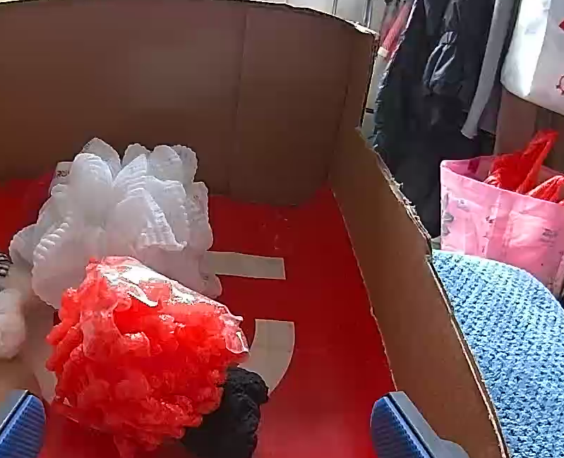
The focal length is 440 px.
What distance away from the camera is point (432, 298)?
0.14 meters

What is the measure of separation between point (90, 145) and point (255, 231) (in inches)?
4.87

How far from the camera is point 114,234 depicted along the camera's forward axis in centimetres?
16.2

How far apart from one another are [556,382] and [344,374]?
0.15 meters

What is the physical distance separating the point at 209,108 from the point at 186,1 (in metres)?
0.07

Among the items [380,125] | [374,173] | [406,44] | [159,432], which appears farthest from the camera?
[380,125]

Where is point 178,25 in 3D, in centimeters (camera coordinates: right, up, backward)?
(-5.9, 12.9, -24.6)

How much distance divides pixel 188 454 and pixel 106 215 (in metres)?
0.10

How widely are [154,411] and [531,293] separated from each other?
0.30m

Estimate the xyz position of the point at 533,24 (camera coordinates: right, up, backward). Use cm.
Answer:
(49.2, 39.4, -66.4)

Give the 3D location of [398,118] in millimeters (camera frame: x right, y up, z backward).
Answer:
(270, 251, -952)

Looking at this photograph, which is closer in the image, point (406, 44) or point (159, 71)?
point (159, 71)

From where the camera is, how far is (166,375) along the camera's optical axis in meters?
0.10

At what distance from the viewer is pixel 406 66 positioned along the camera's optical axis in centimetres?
90.4

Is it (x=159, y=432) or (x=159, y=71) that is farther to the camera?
(x=159, y=71)

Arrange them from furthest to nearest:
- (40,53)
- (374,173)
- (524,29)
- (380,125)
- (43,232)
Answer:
(380,125) → (524,29) → (40,53) → (374,173) → (43,232)

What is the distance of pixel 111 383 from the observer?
0.317 ft

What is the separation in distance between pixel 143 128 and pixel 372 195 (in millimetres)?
160

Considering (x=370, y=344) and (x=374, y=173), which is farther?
(x=374, y=173)

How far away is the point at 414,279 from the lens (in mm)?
156

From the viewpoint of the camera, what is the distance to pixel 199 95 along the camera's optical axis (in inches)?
10.70

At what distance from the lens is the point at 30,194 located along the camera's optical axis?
0.27 metres

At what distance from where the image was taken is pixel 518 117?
805 millimetres
